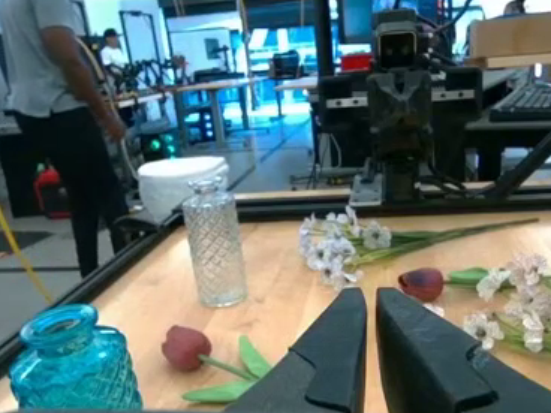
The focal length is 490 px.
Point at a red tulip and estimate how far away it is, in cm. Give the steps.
Location: (186, 343)
Opposite edges: (179, 368), (193, 330)
Apparent span = √((193 − 179)² + (368 − 330)²) = 40 px
Real span ≈ 3.3 cm
Distance = focal length × real span ÷ apparent span = 490 × 3.3 ÷ 40 = 40.4 cm
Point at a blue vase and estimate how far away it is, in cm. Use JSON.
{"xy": [72, 371], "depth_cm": 21.9}
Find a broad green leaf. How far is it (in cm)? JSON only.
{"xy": [258, 361], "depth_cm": 40.0}
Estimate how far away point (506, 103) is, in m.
1.192
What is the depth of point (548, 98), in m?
1.247
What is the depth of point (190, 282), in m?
0.576
